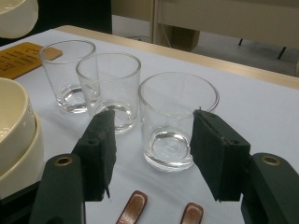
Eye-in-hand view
**Question:** Which is further off, the point at (x=0, y=179) or the point at (x=36, y=37)?
**Answer:** the point at (x=36, y=37)

**Question:** Is the point at (x=24, y=67) further away from the camera than the bowl located at (x=0, y=15)? Reply YES or NO.
**Answer:** YES

**Question:** how far away is the point at (x=36, y=37) from the bowl located at (x=0, y=15)
**Answer:** 9.9 in

**Question:** what's the real distance the point at (x=120, y=172) to the point at (x=0, y=179)
**Answer:** 4.4 in

**Question:** what depth is the point at (x=120, y=172) at
**Answer:** 8.6 in

**Question:** What's the length of the vector from the point at (x=275, y=171) to the point at (x=254, y=28)?
**Answer:** 64.0 in

